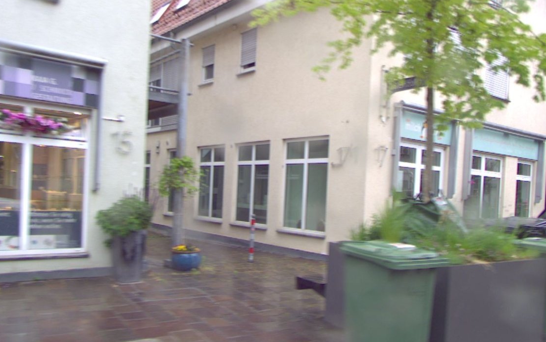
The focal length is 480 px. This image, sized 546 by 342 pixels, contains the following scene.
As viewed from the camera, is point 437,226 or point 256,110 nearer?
point 437,226

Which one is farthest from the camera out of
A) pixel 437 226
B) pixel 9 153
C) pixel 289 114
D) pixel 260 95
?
pixel 9 153

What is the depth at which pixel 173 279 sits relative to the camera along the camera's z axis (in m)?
7.47

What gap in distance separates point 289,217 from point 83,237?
5.49m

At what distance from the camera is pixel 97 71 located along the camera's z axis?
6925 millimetres

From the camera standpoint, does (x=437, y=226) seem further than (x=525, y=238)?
No

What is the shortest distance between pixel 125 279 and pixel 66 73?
114 inches

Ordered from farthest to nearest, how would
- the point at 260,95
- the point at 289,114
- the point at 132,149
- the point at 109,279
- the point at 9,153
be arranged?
the point at 9,153, the point at 260,95, the point at 289,114, the point at 132,149, the point at 109,279

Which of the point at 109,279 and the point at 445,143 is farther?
the point at 445,143

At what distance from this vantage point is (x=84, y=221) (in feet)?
22.6

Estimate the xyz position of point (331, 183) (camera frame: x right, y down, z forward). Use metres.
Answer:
(1.17, 0.26, 9.91)

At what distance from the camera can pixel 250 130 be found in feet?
39.4

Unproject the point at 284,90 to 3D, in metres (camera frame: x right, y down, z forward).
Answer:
(0.24, -1.77, 11.16)

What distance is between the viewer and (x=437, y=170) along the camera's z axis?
1115 cm

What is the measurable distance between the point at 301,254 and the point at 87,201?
16.1ft

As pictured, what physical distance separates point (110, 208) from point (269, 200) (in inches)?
207

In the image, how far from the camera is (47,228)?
6646 mm

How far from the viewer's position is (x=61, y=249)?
6685 mm

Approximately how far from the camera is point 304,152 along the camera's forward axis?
420 inches

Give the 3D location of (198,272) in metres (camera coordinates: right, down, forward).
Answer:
(-1.24, 1.62, 7.88)

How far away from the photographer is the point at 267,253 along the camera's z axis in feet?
35.7

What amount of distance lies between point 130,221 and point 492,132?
31.7ft

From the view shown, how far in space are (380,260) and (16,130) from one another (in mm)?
5230
